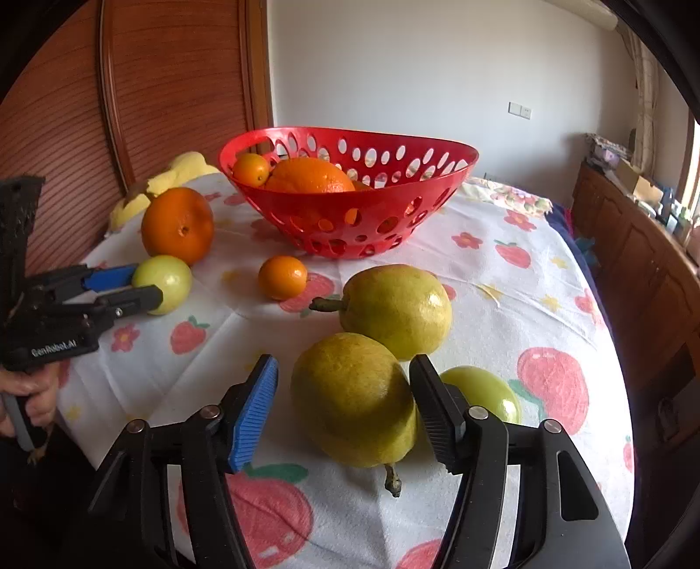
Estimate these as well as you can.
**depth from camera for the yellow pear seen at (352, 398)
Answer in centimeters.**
9.9 cm

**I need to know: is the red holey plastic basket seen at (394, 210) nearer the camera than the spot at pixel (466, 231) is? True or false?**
true

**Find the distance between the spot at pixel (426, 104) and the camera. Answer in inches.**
59.7 in

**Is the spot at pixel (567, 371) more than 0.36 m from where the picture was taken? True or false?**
false

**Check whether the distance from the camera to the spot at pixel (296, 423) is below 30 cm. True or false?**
true

